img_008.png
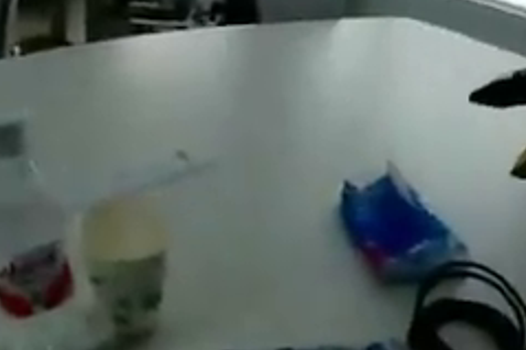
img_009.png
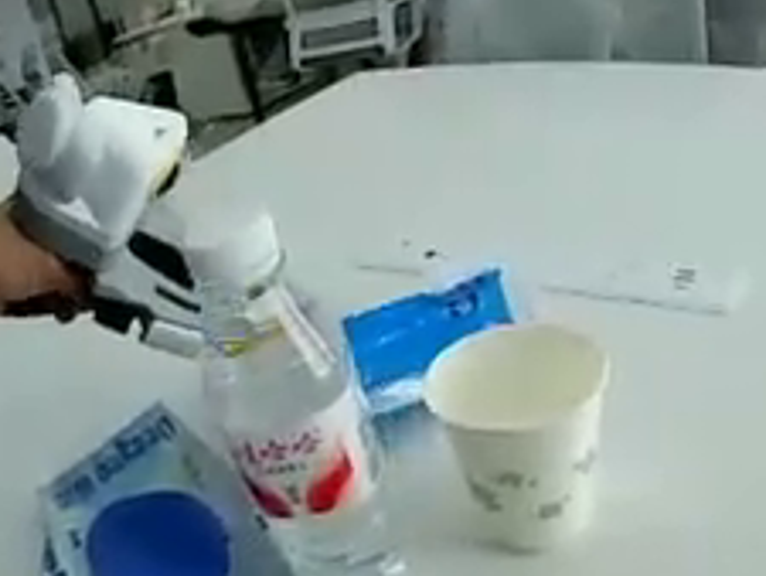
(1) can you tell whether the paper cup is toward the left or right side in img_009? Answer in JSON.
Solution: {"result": "right"}
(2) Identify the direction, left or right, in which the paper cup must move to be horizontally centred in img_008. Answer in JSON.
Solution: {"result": "right"}
